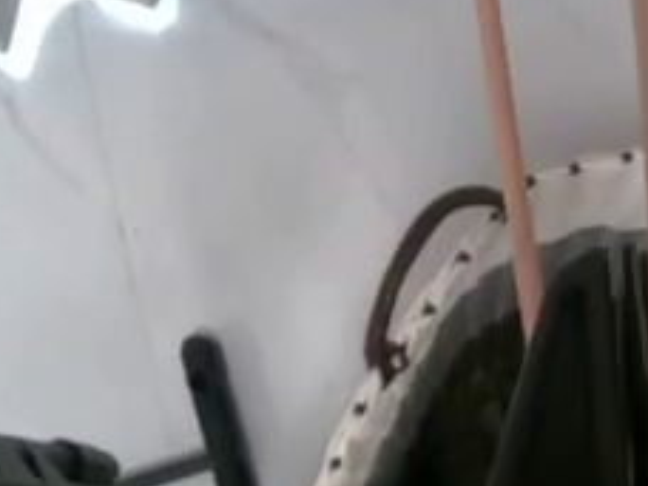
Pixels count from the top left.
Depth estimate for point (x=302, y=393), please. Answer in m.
About 1.039 m.

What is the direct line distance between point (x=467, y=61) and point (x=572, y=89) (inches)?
I'd say 5.2 in.

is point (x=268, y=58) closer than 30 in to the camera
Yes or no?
No.

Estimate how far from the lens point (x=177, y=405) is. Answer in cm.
It's 105.3 cm away.

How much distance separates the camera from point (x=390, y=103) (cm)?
It's 113.1 cm away.

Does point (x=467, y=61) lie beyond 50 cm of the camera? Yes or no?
Yes.

